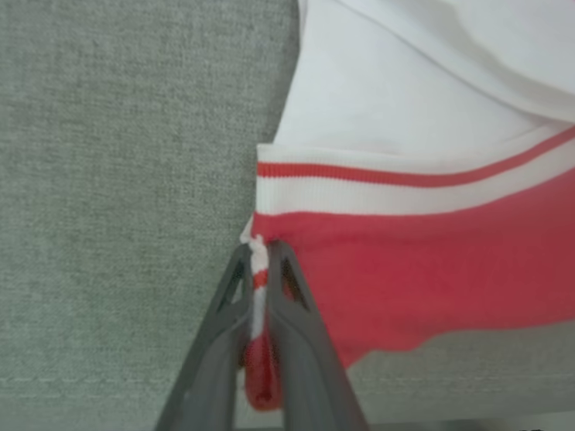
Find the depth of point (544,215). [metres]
Depth: 0.138m.

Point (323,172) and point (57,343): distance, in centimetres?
Close to 9.5cm.

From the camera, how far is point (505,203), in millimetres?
About 135mm.

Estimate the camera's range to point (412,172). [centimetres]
It's about 12.7cm away.

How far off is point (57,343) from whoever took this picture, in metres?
I'd estimate 0.102m.

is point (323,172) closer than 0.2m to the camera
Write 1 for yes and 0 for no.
1

